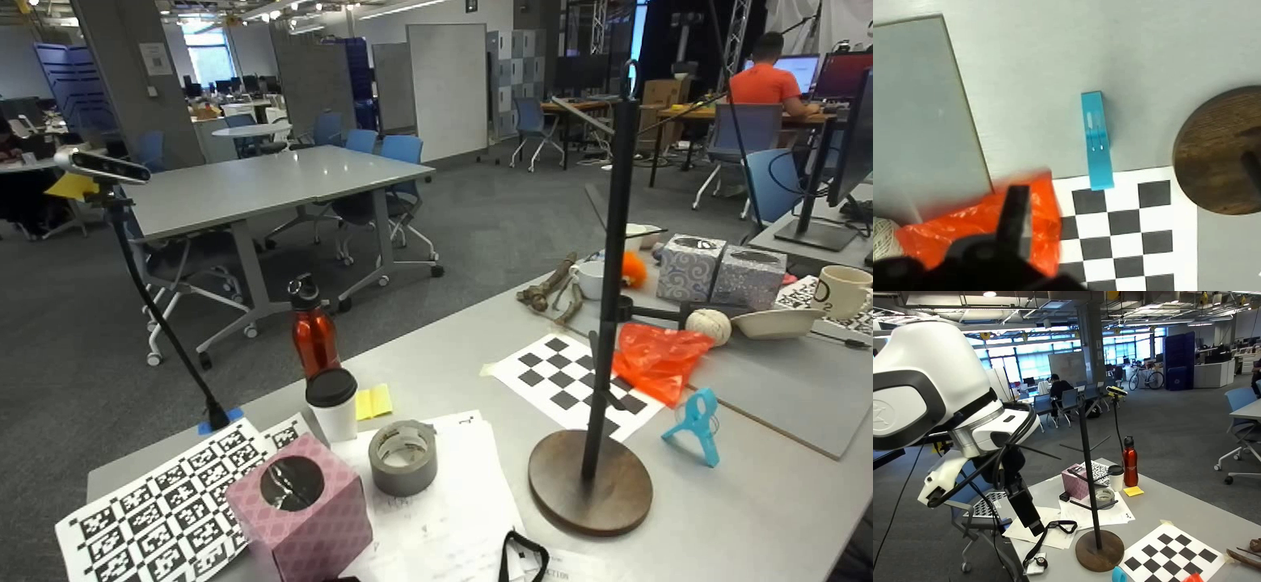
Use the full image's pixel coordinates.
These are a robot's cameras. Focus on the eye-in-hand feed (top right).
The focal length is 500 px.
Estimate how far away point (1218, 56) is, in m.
0.52
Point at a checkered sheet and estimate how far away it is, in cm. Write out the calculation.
Pixel: (1130, 246)
Opposite edges: (1061, 248), (1196, 237)
Size in pixels = √((1196 − 1061)² + (248 − 237)²) = 135 px
Real size ≈ 17.6 cm
Distance from the camera = focal length × real size ÷ size in pixels = 500 × 17.6 ÷ 135 = 65.2 cm
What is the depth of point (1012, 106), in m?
0.55
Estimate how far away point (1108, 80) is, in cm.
53.2
